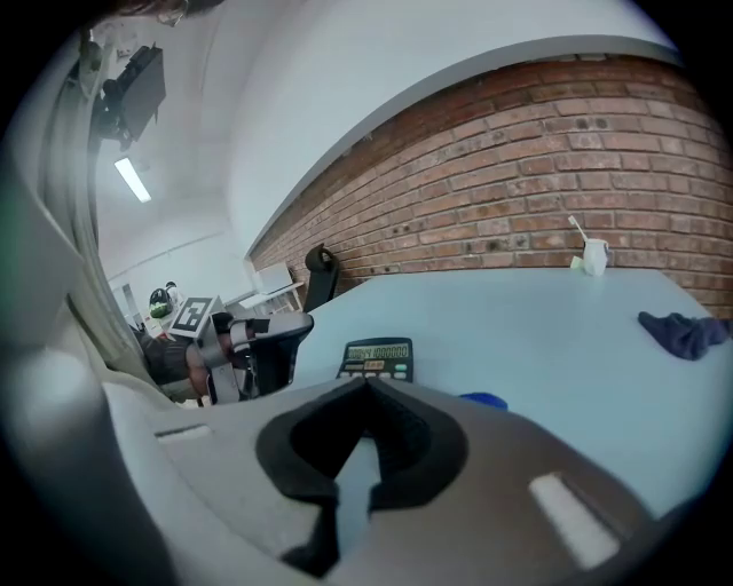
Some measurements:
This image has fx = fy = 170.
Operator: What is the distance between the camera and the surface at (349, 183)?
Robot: 33.0 inches
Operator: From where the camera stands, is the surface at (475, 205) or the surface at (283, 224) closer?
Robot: The surface at (475, 205)
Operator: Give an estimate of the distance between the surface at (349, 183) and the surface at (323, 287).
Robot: 23.8 inches
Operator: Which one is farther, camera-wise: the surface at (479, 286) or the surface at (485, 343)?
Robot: The surface at (479, 286)
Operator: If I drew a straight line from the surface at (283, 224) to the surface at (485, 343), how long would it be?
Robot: 71.1 inches
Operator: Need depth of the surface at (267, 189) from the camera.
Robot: 47.9 inches
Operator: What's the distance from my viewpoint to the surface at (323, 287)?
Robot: 39.8 inches
